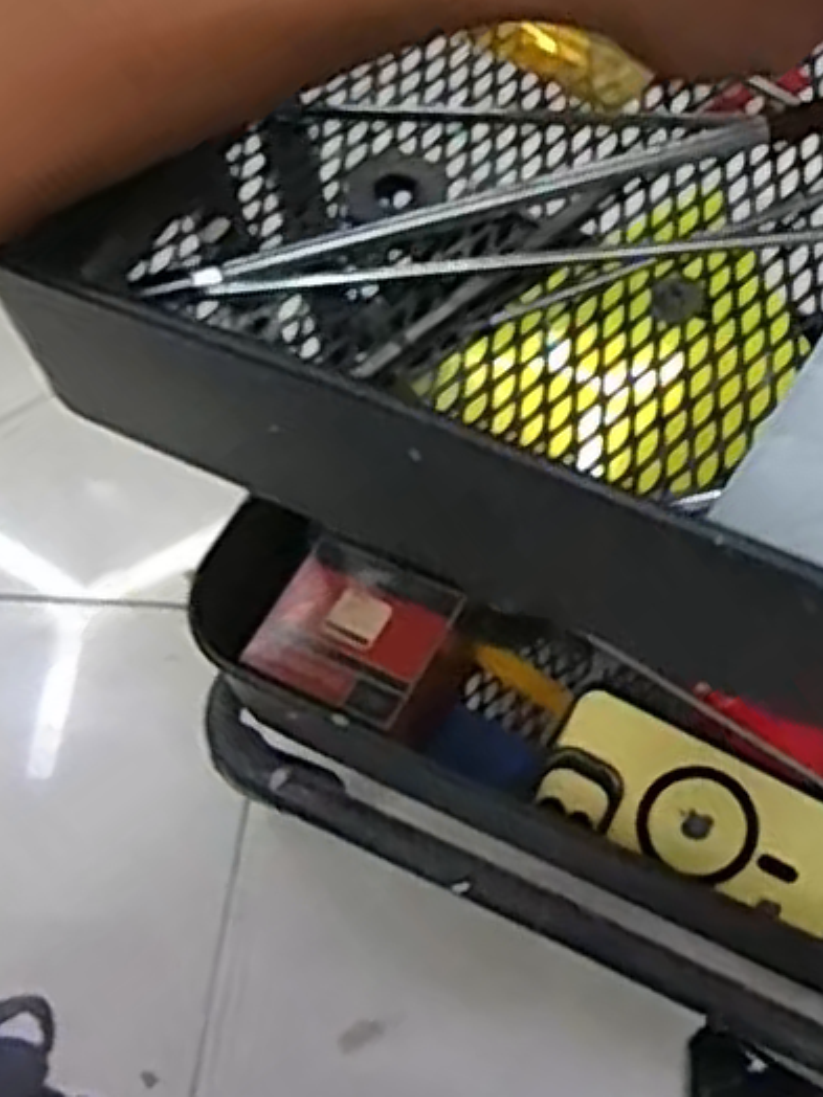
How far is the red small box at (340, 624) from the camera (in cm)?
62.0
